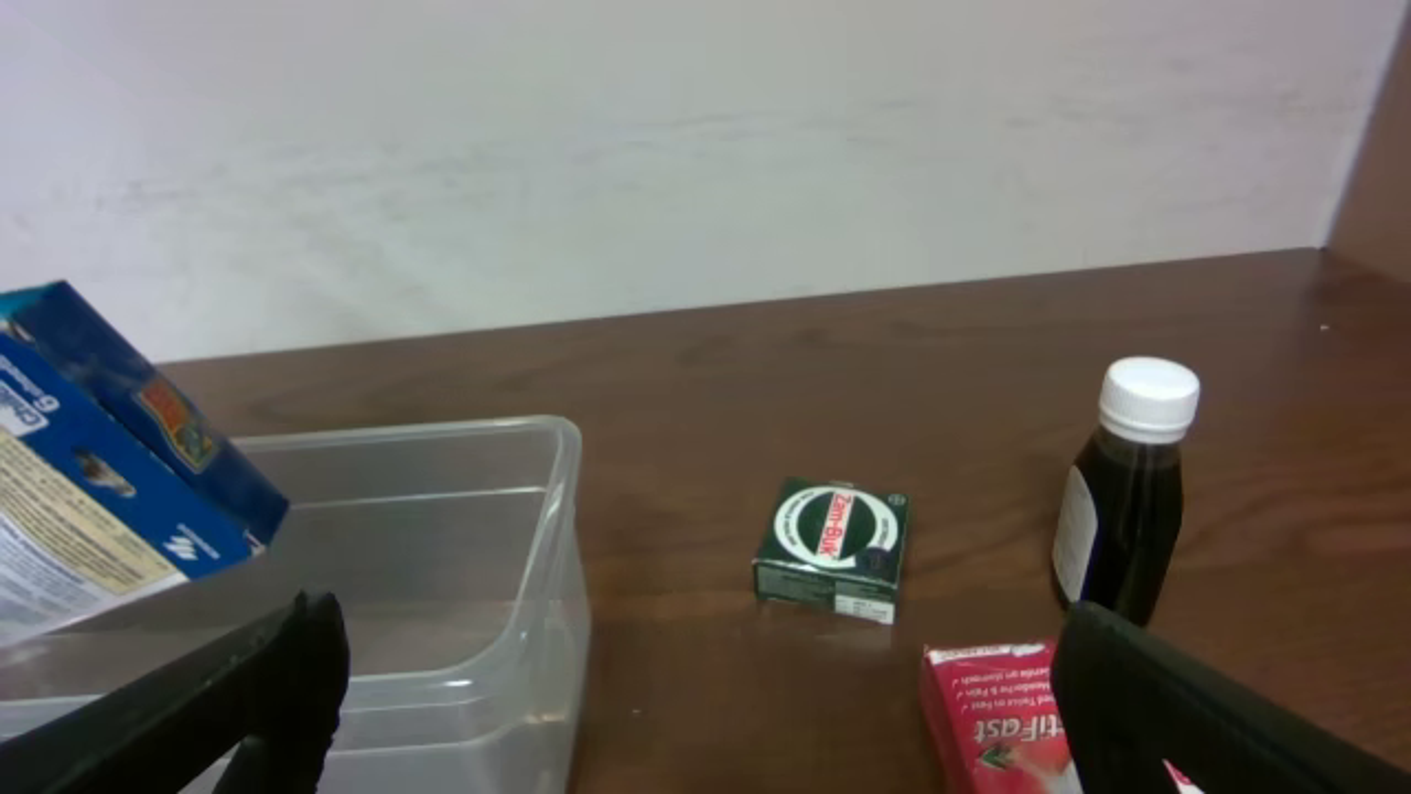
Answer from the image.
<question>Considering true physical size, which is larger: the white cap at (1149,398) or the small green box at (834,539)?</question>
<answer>small green box</answer>
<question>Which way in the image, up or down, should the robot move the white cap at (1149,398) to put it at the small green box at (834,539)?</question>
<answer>down</answer>
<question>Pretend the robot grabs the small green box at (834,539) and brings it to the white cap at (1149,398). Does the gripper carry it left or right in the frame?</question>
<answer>right</answer>
